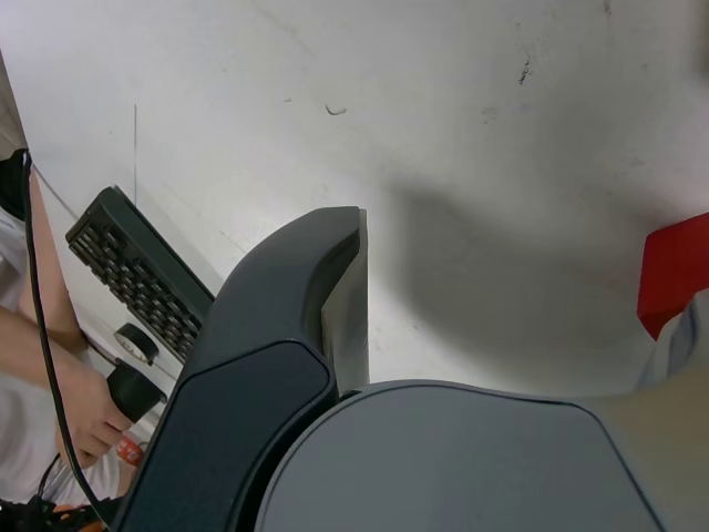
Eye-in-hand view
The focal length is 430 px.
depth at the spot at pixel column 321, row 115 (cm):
14.6
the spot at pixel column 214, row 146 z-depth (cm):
18.1
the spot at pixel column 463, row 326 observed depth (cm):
18.3
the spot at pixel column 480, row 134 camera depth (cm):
12.5
